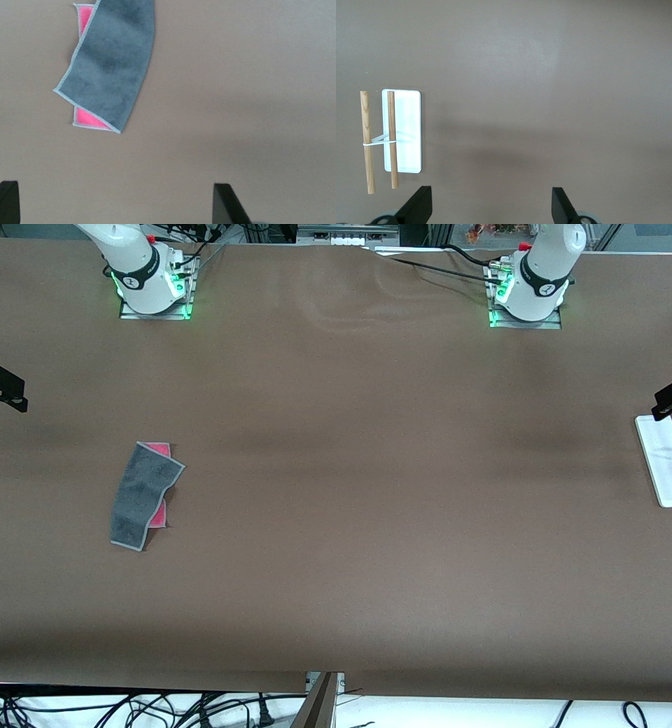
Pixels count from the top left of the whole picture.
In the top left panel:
### Would the hand remain short of the towel located at (109, 56) following a 17 centimetres forward move along its axis?
Yes.

### How far do I shift left or right to line up with the towel located at (109, 56) in centimetres?
4 centimetres left.

